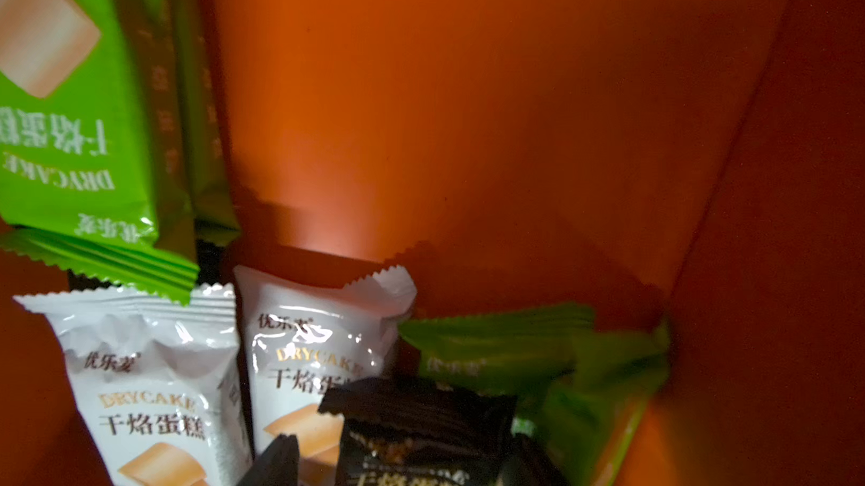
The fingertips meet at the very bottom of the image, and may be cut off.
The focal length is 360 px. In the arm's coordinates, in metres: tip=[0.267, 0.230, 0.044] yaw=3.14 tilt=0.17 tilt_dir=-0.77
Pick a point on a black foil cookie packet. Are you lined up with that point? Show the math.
Black foil cookie packet: at (425, 435)
Where the gripper would land: (397, 459)
Error right in the picture ≈ 0.007 m
Error up in the picture ≈ 0.012 m
Picture right, in the arm's axes = (cos(yaw), sin(yaw)) = (cos(3.14), sin(3.14)) = (-1.000, 0.002)
Picture up, in the arm's axes = (-sin(yaw), cos(yaw)) = (-0.002, -1.000)
Move = error right × picture right + error up × picture up = 0.007 × (-1.000, 0.002) + 0.012 × (-0.002, -1.000) = (-0.007, -0.012) m
Goal = tip + move = (0.267, 0.230) + (-0.007, -0.012) = (0.260, 0.218) m
Length of the move = √((-0.007)² + (-0.012)²) = 0.014 m
Lined up (within 0.02 m)? 0.014 < 0.02, so yes
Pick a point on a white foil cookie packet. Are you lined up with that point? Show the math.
White foil cookie packet: at (151, 352)
Where the gripper would land: (397, 459)
Error right in the picture ≈ -0.067 m
Error up in the picture ≈ 0.024 m
Picture right, in the arm's axes = (cos(yaw), sin(yaw)) = (cos(3.14), sin(3.14)) = (-1.000, 0.002)
Picture up, in the arm's axes = (-sin(yaw), cos(yaw)) = (-0.002, -1.000)
Move = error right × picture right + error up × picture up = -0.067 × (-1.000, 0.002) + 0.024 × (-0.002, -1.000) = (0.067, -0.024) m
Goal = tip + move = (0.267, 0.230) + (0.067, -0.024) = (0.334, 0.206) m
Length of the move = √(0.067² + (-0.024)²) = 0.071 m
Lined up (within 0.02 m)? 0.071 ≥ 0.02, so no
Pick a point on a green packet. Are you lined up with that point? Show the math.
Green packet: at (52, 15)
Where the gripper would land: (397, 459)
Error right in the picture ≈ -0.066 m
Error up in the picture ≈ 0.097 m
Picture right, in the arm's axes = (cos(yaw), sin(yaw)) = (cos(3.14), sin(3.14)) = (-1.000, 0.002)
Picture up, in the arm's axes = (-sin(yaw), cos(yaw)) = (-0.002, -1.000)
Move = error right × picture right + error up × picture up = -0.066 × (-1.000, 0.002) + 0.097 × (-0.002, -1.000) = (0.066, -0.097) m
Goal = tip + move = (0.267, 0.230) + (0.066, -0.097) = (0.333, 0.133) m
Length of the move = √(0.066² + (-0.097)²) = 0.117 m
Lined up (within 0.02 m)? 0.117 ≥ 0.02, so no
